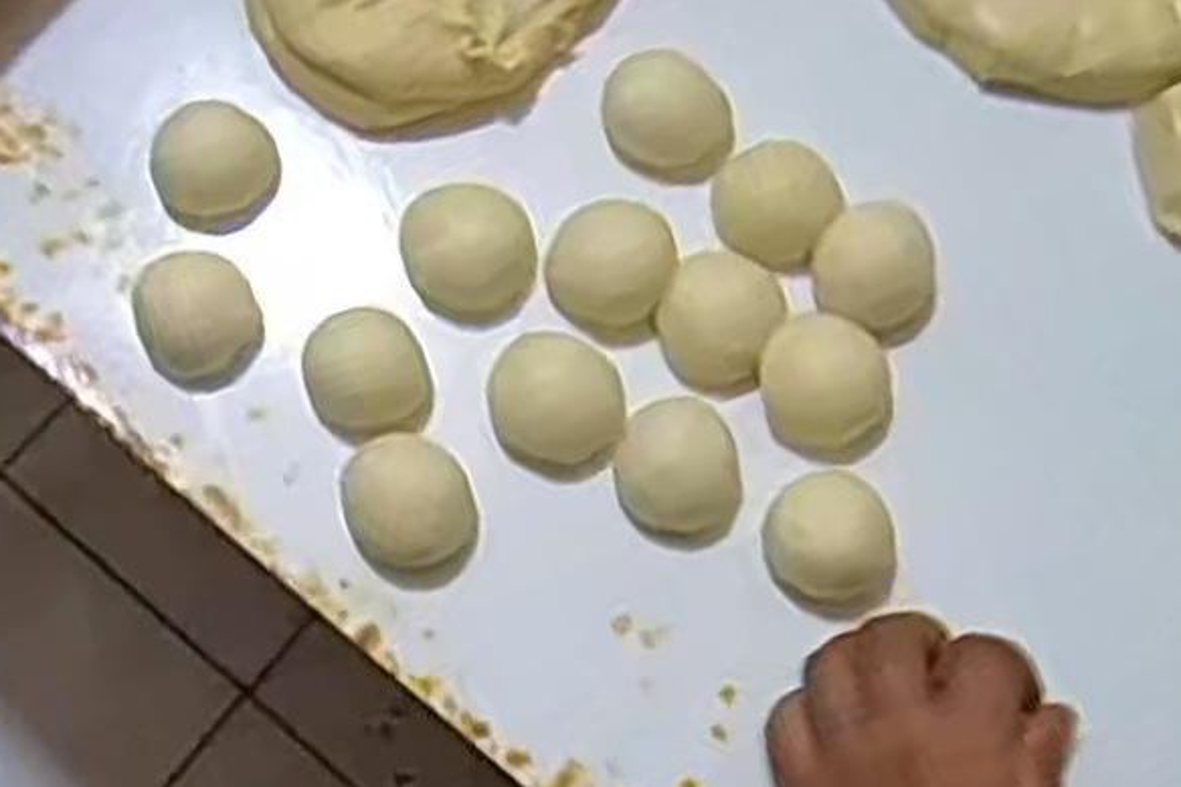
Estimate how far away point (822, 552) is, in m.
0.547
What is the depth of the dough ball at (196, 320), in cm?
58.9
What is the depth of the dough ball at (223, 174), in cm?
60.7
